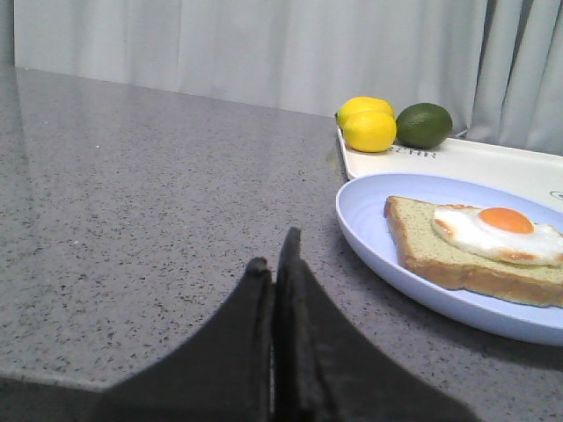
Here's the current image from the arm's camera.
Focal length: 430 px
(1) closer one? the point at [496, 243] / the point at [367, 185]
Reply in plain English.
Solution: The point at [496, 243], I think.
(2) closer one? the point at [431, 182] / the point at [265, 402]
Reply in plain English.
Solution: The point at [265, 402], I think.
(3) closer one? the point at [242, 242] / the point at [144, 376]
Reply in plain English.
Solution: The point at [144, 376], I think.
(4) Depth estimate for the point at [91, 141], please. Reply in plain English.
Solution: Close to 480 millimetres.
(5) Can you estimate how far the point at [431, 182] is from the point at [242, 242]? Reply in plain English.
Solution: The distance is about 213 millimetres.
